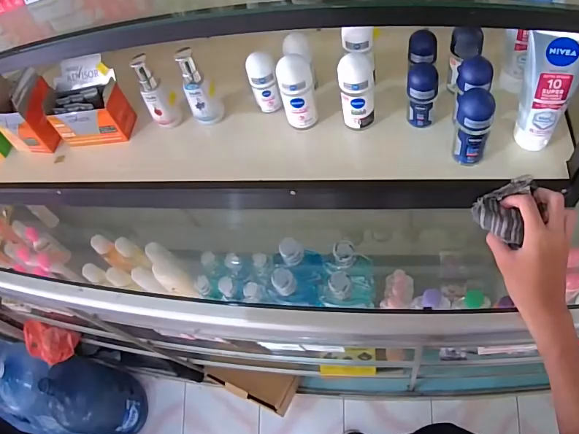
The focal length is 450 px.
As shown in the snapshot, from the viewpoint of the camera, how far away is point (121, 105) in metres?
0.577

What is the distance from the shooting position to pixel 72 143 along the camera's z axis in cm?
61.1

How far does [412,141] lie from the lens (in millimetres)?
517

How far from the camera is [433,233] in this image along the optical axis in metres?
1.141

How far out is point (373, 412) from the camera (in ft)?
4.376

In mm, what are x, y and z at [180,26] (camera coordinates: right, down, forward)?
(-145, -224, 506)

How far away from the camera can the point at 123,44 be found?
20.87 inches

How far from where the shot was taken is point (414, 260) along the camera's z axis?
113.8cm

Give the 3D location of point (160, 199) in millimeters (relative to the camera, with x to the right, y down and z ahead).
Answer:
(-263, -30, 881)

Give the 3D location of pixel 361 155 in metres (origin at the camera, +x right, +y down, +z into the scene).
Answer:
(0.088, -0.075, 0.538)

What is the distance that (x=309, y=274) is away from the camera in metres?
0.671

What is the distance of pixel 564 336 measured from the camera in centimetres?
37.8
